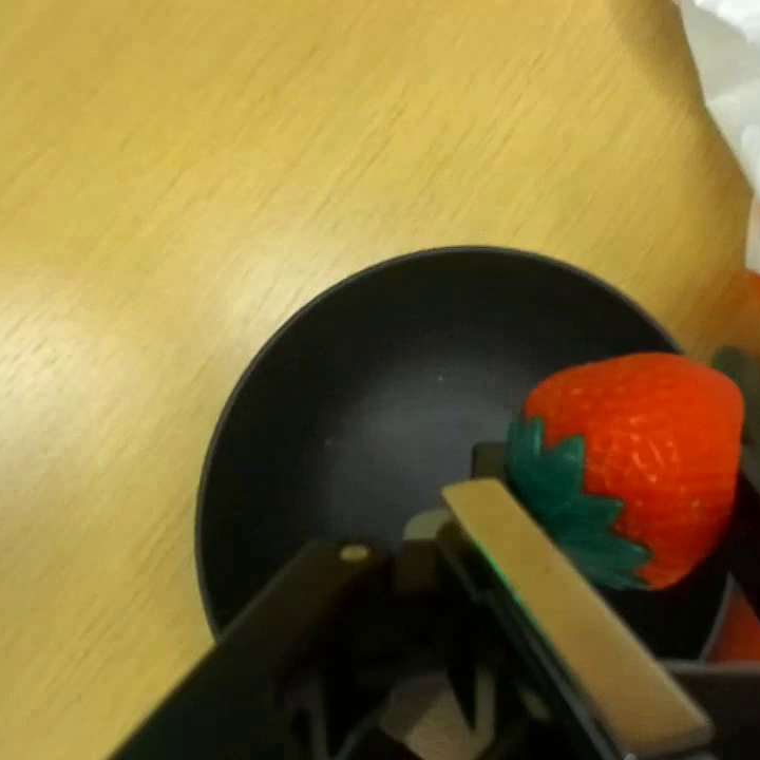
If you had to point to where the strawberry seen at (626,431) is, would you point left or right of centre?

Right

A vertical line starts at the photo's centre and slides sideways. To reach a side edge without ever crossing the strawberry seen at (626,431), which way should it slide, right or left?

Left

